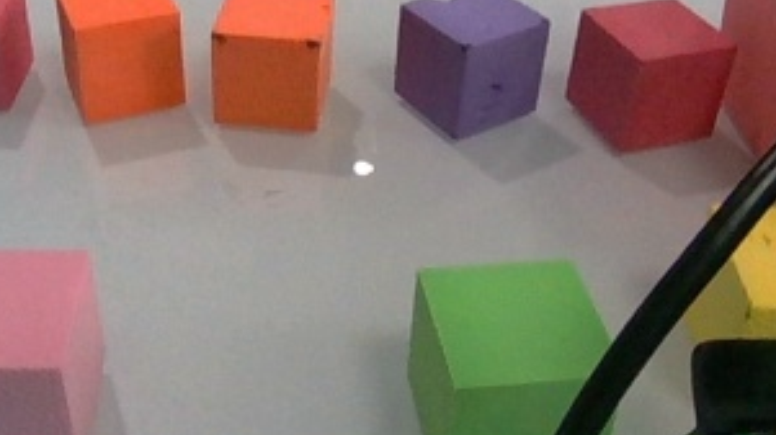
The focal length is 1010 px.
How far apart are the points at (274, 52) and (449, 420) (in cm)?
24.7
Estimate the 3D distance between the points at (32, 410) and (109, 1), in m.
0.279
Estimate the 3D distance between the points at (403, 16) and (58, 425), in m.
0.316
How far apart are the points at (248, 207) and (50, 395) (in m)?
0.197
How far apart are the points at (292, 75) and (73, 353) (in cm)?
23.6
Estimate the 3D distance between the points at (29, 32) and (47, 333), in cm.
27.9
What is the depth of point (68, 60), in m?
0.604
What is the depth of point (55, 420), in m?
0.364
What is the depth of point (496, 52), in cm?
54.2
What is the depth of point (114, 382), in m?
0.418
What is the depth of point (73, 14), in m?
0.574
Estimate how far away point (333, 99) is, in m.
0.608
